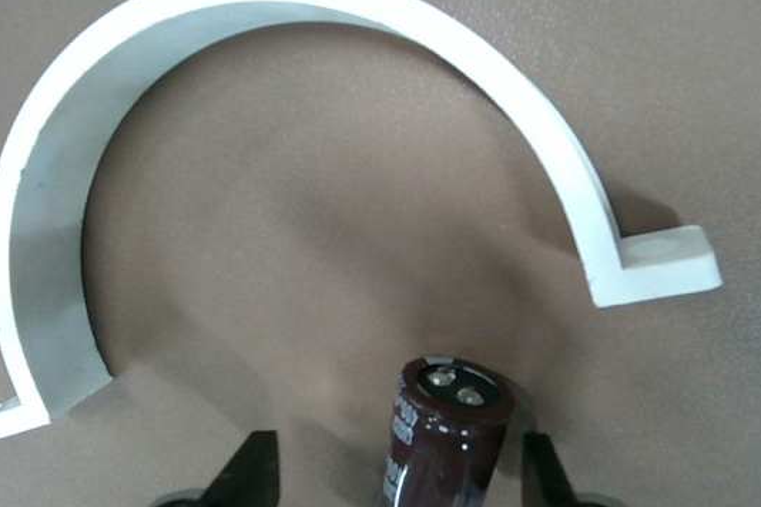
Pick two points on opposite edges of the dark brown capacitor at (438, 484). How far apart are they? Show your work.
Real size: about 2.6 cm
Opposite edges: (384, 472), (485, 496)
Size in the image = sqrt((485 - 384)^2 + (496 - 472)^2) = 104 px
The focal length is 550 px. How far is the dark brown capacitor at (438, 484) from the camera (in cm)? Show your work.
Depth = focal length * real size / size in the image = 550 * 2.6 / 104 = 13.8 cm
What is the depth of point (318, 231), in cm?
14.9
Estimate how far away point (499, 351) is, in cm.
14.9
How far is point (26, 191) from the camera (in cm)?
13.5
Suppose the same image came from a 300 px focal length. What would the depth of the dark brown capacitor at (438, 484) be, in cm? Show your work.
Depth = focal length * real size / size in the image = 300 * 2.6 / 104 = 7.5 cm
